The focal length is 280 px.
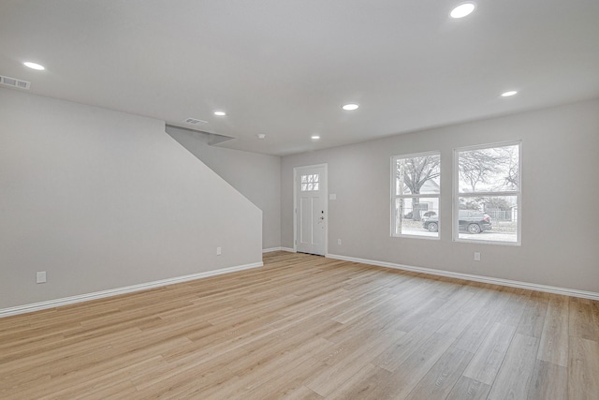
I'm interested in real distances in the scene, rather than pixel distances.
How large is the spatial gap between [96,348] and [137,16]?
8.60ft

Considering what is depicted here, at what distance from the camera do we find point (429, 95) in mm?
3305

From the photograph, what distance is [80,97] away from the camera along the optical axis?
133 inches

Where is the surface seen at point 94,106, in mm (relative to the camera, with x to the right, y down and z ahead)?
(-2660, -1217, 3664)

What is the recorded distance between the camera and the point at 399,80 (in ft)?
9.53

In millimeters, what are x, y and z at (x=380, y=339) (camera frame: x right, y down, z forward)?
(720, 1241, 2506)

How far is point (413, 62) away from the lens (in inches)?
100

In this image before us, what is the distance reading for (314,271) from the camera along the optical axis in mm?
5082

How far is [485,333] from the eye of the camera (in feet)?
8.62

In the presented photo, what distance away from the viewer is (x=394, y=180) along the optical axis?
17.6ft

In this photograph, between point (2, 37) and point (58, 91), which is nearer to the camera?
point (2, 37)

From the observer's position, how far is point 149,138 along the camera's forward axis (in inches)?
162

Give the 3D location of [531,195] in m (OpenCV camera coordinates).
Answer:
(3.22, -0.06, 3.91)

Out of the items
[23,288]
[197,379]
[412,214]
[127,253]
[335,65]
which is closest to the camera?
[197,379]

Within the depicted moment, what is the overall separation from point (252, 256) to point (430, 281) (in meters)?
3.11

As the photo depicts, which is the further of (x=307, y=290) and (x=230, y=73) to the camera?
(x=307, y=290)

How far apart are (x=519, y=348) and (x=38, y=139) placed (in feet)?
17.6

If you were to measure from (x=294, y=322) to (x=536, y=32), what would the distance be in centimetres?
318

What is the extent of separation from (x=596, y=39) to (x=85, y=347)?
15.9ft

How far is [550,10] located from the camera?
6.12 ft

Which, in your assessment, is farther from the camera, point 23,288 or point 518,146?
point 518,146

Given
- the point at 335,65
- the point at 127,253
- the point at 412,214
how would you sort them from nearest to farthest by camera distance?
the point at 335,65 → the point at 127,253 → the point at 412,214

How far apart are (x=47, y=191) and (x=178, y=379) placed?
2896mm
